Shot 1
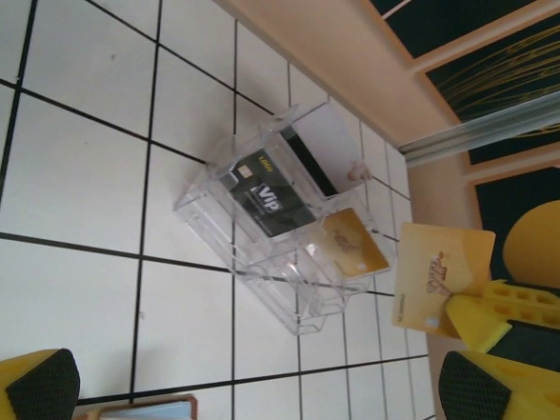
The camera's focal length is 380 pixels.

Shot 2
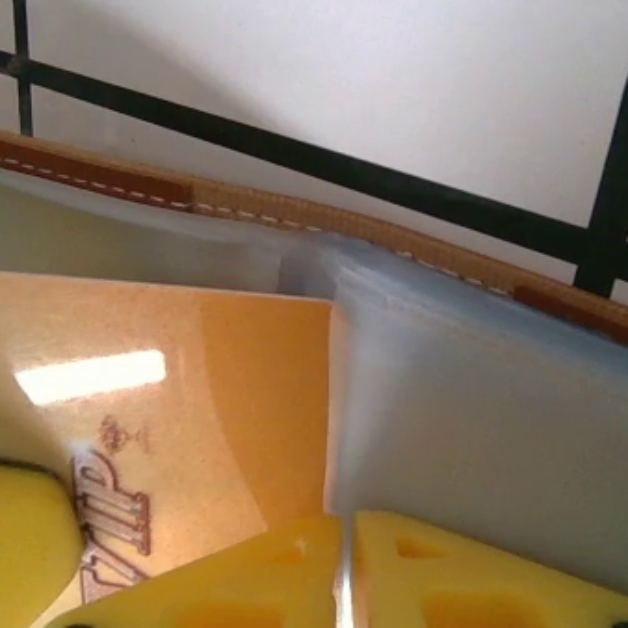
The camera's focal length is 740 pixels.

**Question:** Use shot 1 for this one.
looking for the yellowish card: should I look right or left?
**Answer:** right

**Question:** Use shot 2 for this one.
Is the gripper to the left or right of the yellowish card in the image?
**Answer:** right

